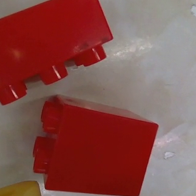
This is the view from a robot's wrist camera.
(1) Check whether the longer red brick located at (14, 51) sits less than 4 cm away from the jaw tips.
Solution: no
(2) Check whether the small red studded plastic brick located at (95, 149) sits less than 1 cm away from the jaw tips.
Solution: no
